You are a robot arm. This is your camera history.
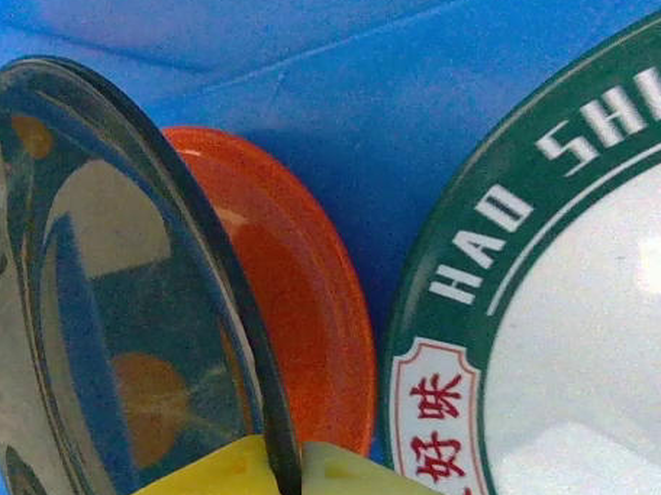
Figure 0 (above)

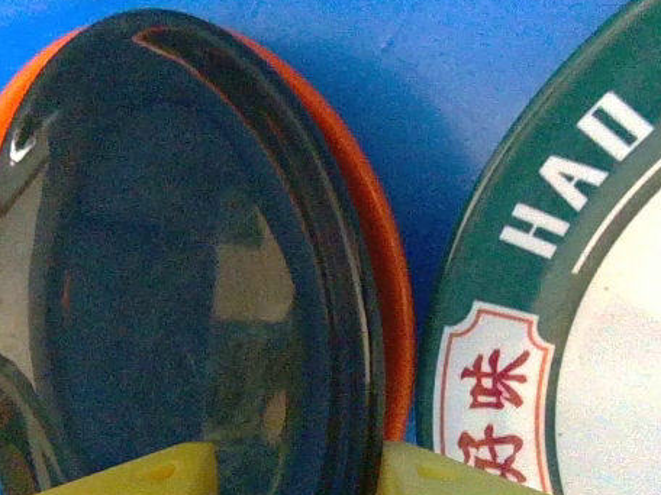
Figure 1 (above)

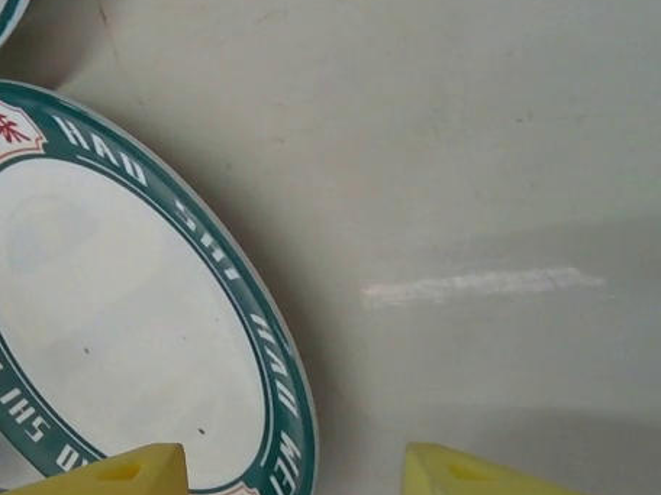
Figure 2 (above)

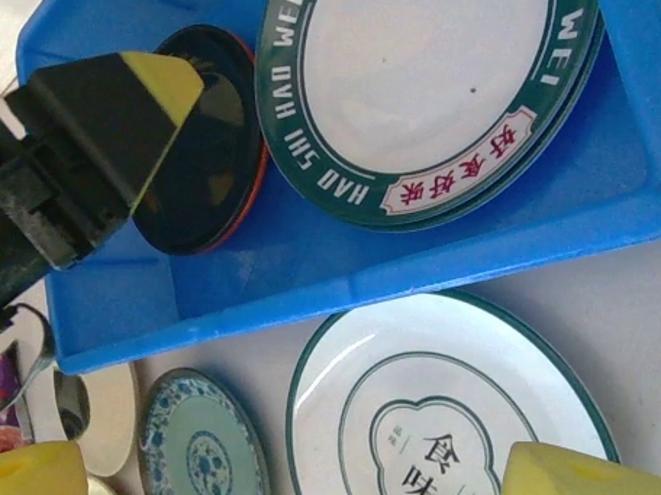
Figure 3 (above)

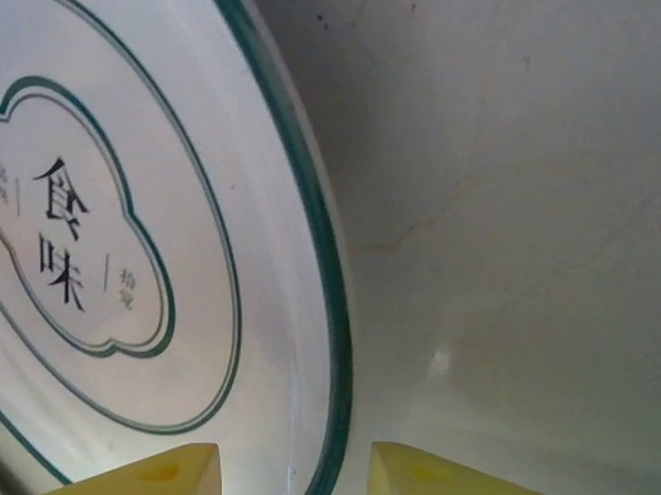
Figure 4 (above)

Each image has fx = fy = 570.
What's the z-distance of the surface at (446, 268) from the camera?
~89 mm
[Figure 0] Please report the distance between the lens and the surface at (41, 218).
~151 mm
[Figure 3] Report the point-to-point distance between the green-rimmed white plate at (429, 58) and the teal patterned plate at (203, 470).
~319 mm
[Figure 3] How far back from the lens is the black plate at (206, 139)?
~367 mm
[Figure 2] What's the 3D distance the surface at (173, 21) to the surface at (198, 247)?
~56 mm
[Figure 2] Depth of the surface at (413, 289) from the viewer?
~137 mm
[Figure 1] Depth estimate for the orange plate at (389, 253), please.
~111 mm
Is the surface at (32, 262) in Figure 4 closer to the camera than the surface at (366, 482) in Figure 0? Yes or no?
No
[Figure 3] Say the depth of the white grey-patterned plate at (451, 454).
~279 mm
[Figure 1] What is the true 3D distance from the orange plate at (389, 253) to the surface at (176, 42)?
~60 mm
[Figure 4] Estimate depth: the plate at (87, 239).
~134 mm
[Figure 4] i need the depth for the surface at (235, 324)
~117 mm
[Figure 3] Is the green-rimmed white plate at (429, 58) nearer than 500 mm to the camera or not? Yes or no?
Yes
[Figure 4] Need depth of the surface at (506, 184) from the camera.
~79 mm
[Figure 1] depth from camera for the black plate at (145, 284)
~136 mm
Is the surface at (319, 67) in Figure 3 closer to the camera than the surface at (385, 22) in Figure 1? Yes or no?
No
